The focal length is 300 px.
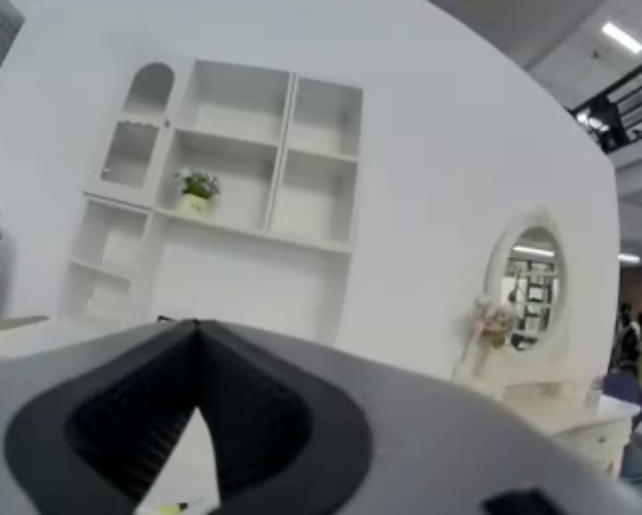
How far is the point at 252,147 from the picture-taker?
3.446 ft

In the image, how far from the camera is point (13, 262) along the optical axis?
3.162 feet

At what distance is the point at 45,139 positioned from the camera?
0.986 metres

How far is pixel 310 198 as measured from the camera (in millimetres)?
1280

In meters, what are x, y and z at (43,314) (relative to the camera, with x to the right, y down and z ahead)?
(-1.179, 0.350, 1.011)

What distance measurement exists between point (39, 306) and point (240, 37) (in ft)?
5.471

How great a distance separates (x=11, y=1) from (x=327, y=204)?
2.319 metres

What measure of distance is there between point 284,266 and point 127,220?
0.694 metres

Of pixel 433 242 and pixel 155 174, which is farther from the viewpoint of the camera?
pixel 433 242

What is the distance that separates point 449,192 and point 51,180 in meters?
1.887

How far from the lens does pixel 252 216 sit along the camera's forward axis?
1.216 meters

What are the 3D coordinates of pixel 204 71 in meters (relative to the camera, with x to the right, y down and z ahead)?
(-0.438, -0.754, 1.013)

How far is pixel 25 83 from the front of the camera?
935 millimetres

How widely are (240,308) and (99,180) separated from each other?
74.1 cm

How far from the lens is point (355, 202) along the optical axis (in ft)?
3.477

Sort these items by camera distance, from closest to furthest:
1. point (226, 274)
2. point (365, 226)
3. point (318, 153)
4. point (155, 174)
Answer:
point (155, 174), point (318, 153), point (226, 274), point (365, 226)

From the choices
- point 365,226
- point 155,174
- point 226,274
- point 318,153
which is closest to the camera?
point 155,174

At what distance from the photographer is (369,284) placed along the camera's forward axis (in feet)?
4.384

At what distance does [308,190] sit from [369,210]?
0.890 feet

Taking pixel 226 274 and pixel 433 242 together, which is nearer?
pixel 226 274

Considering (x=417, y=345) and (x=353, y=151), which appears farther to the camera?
(x=417, y=345)

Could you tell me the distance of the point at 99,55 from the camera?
104.1cm

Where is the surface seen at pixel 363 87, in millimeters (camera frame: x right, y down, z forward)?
(199, -631, 1091)
